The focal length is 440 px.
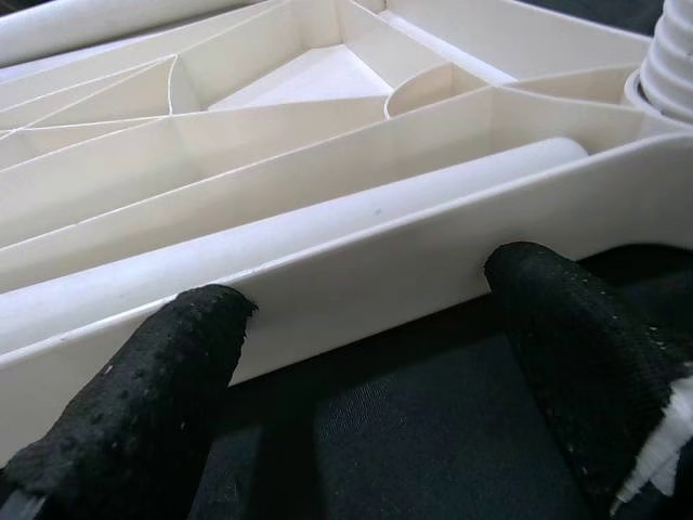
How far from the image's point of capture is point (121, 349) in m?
0.068

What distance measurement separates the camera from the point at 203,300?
0.265ft

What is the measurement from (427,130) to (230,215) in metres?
0.067

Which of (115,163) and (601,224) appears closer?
(601,224)

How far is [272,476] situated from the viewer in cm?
10.0

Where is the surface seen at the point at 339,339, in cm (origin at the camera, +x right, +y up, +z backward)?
(-0.4, -1.9, -10.5)

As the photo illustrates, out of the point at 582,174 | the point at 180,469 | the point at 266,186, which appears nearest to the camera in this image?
the point at 180,469

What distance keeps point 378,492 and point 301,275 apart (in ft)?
0.157

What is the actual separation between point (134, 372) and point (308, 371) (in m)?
0.060

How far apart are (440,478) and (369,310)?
0.037m

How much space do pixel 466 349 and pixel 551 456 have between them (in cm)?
3.2

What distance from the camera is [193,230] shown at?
13.0cm

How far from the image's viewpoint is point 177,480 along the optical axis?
0.211 ft

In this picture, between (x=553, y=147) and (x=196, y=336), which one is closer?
(x=196, y=336)

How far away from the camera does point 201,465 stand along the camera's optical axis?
7.2cm

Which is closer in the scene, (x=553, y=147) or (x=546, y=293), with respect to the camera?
(x=546, y=293)

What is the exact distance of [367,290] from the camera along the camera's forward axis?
0.096 meters

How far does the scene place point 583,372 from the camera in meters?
0.068

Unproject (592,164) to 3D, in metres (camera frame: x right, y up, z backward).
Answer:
(0.046, 0.019, -0.088)

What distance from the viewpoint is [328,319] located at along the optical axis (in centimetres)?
9.9

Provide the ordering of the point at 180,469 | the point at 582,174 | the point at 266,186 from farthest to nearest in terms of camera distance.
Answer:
the point at 266,186
the point at 582,174
the point at 180,469

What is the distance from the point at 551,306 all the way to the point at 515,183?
2.6cm

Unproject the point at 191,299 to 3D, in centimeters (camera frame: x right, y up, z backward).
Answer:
(-3.0, -0.7, -8.1)
